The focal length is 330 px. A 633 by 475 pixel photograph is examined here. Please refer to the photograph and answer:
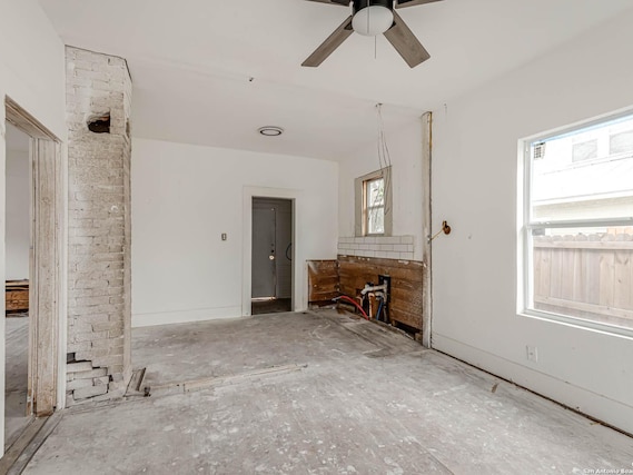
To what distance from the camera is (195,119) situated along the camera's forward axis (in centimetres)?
395

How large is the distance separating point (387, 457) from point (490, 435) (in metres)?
0.72

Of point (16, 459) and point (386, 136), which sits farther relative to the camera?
point (386, 136)

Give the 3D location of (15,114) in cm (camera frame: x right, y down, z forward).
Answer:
(-169, -69, 187)

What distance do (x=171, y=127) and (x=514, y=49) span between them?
378cm

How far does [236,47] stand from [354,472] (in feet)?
9.58

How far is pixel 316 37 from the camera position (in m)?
2.36

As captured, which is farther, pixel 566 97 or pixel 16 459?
pixel 566 97

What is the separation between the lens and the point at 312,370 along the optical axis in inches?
121

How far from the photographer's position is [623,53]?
6.78 ft

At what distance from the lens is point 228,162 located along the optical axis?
204 inches

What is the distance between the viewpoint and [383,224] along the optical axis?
190 inches

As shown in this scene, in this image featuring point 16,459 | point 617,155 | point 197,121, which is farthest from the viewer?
point 197,121

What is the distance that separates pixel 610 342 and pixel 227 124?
4.21 metres

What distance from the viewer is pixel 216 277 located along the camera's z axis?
5073 mm

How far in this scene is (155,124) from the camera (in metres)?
4.08

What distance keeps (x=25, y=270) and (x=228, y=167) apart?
370 cm

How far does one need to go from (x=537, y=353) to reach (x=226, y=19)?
133 inches

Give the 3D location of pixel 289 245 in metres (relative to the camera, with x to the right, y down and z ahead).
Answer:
(-0.57, 0.17, 7.02)

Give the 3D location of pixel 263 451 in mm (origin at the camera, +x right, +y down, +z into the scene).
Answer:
(-311, 1248, 1911)

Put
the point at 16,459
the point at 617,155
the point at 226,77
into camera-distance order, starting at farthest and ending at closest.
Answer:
the point at 226,77
the point at 617,155
the point at 16,459

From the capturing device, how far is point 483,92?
10.0ft

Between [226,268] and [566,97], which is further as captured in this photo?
[226,268]
